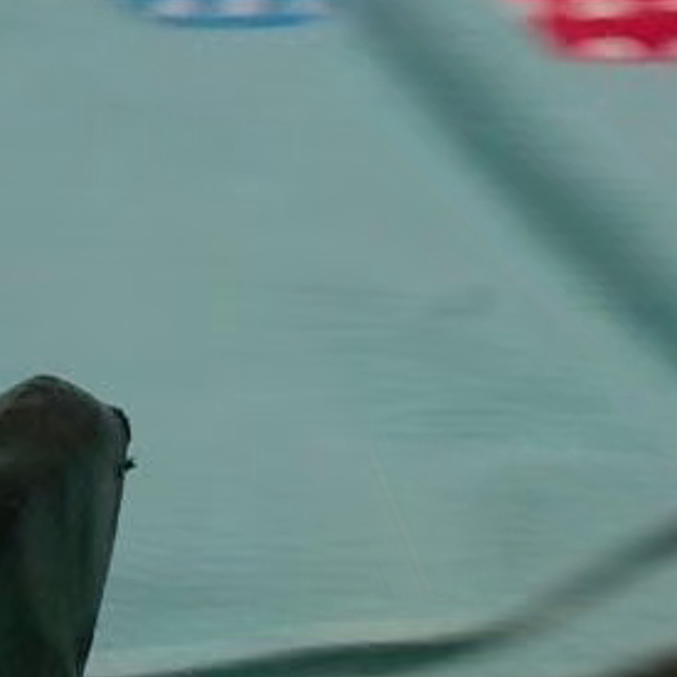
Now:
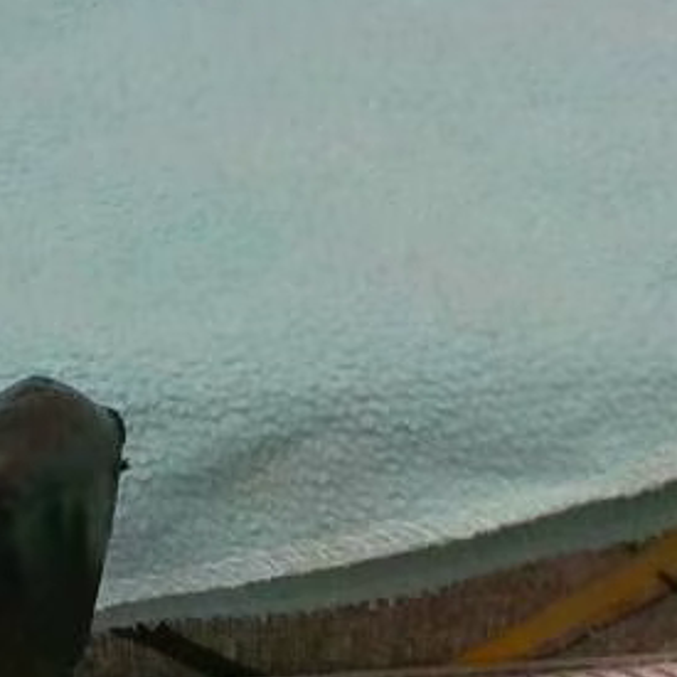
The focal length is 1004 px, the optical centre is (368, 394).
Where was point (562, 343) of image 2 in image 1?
out of view
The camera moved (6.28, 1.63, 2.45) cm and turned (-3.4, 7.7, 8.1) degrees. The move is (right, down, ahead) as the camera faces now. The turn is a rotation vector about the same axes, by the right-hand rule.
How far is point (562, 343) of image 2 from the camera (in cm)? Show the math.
Match in image 1: out of view, so can't triangulate
Depth by eye ≈ 17.8 cm
